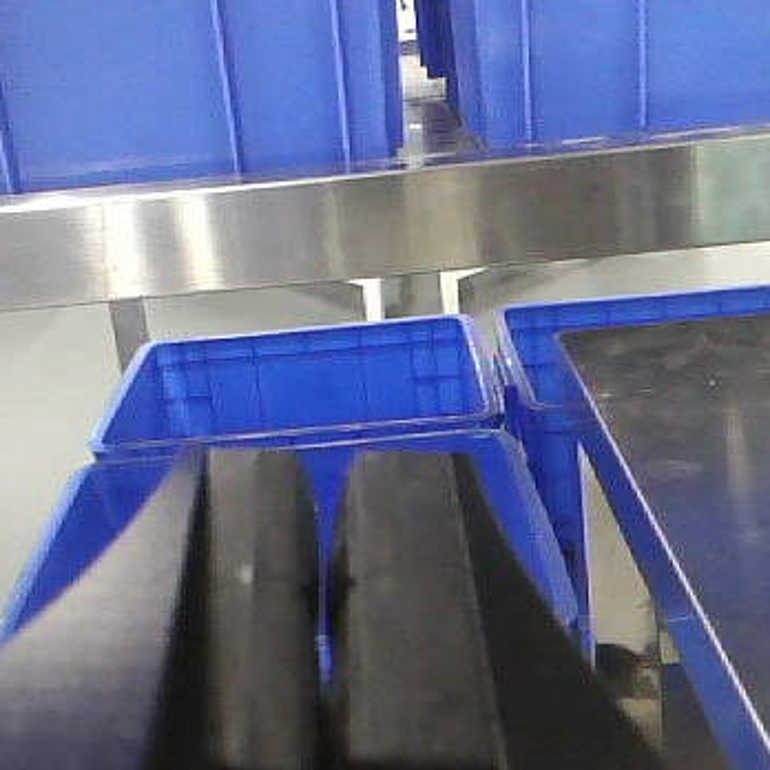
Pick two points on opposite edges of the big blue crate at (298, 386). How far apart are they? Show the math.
True size ≈ 44.7 cm
Edge pixels: (112, 404), (491, 369)
Apparent size = √((491 − 112)² + (404 − 369)²) = 381 px
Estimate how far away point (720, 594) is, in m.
0.381
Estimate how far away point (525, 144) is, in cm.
62.9
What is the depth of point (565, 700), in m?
0.078
